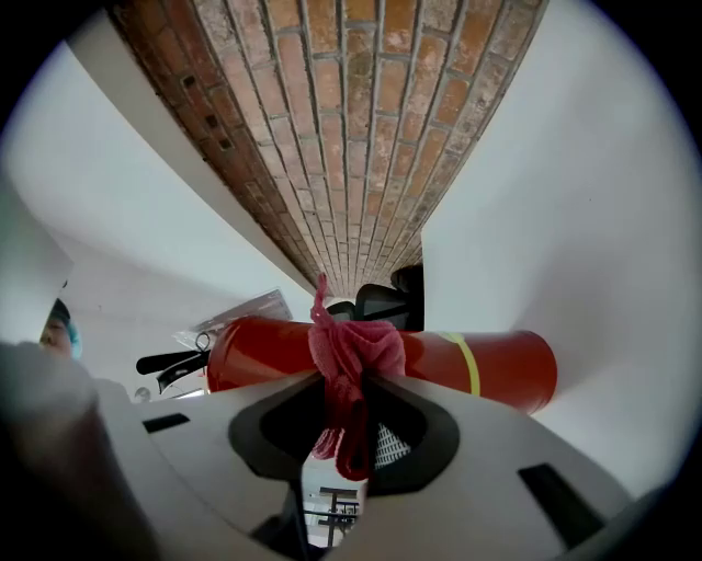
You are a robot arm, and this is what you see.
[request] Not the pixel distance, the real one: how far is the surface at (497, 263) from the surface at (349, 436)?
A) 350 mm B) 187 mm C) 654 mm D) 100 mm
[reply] A
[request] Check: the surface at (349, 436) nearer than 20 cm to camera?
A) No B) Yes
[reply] B
